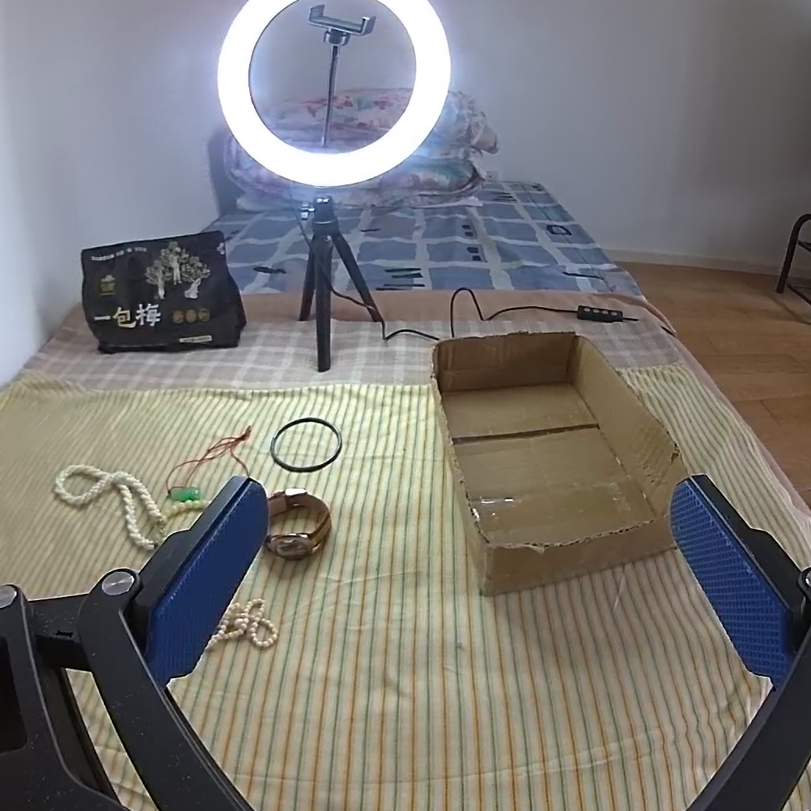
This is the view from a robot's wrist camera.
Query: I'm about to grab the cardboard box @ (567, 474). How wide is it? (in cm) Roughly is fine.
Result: Measured across, the cardboard box @ (567, 474) comes to 18 centimeters.
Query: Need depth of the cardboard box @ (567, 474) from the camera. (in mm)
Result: Along the camera's viewing axis, the cardboard box @ (567, 474) is 411 millimeters out.
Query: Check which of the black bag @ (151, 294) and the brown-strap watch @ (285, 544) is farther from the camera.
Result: Of the black bag @ (151, 294) and the brown-strap watch @ (285, 544), the camera is farther from the black bag.
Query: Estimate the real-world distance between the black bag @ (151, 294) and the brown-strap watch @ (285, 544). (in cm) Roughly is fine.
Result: In the real scene, the black bag @ (151, 294) and the brown-strap watch @ (285, 544) are separated by 42 centimeters, point to point.
